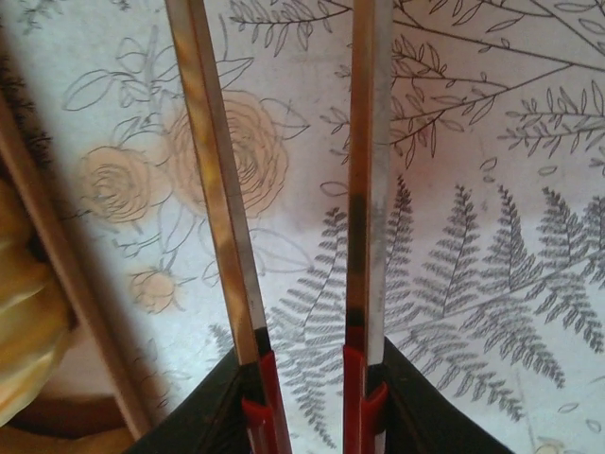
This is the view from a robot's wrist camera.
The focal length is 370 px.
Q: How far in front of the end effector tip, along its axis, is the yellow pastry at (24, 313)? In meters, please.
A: 0.018 meters
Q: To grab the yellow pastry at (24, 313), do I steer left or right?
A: Left
